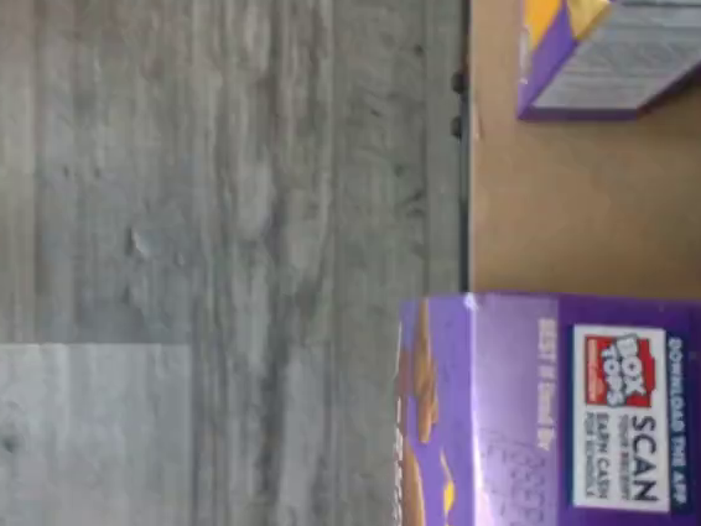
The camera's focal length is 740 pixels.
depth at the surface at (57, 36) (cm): 40
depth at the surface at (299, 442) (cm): 39
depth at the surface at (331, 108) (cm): 40
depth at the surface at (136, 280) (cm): 39
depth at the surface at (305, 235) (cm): 39
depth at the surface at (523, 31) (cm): 31
